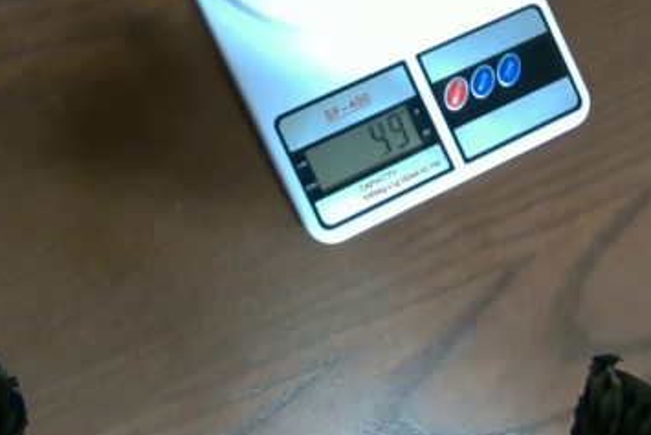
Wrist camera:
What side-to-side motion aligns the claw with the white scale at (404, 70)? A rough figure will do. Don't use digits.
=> Five centimetres to the right.
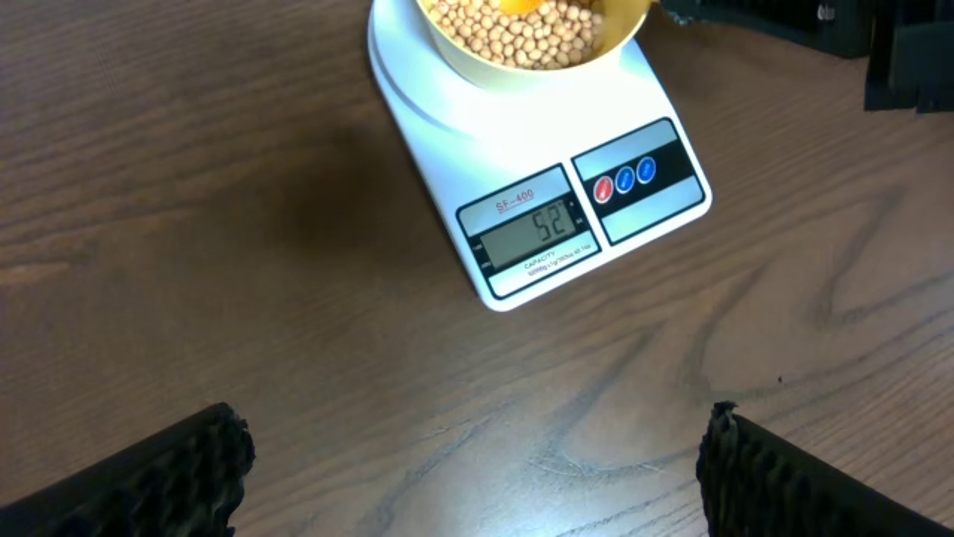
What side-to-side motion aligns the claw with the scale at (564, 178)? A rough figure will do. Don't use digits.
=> Five centimetres to the right.
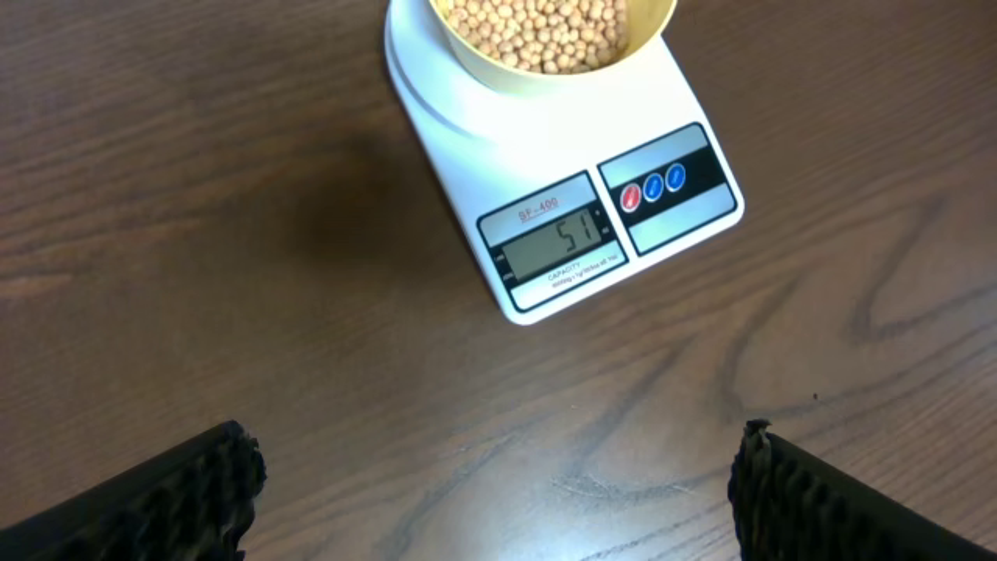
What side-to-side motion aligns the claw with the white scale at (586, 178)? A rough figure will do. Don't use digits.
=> Five centimetres to the right.
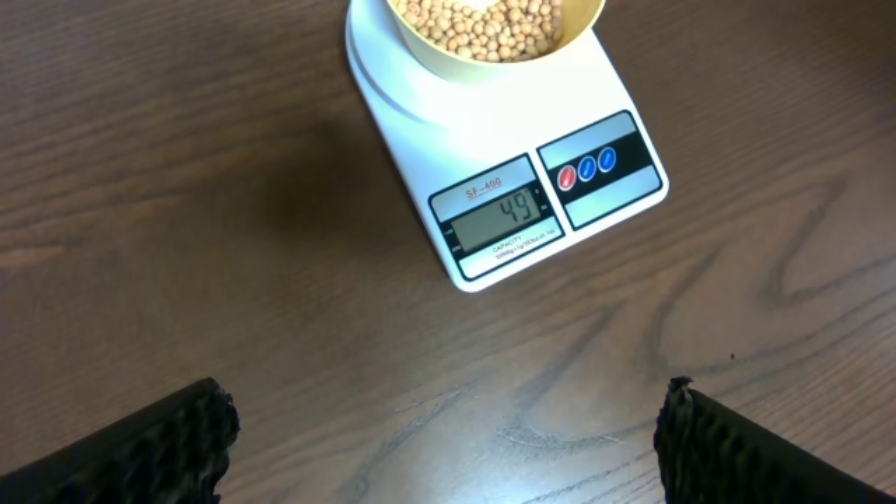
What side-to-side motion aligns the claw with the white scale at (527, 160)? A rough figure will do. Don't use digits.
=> Five centimetres to the right.
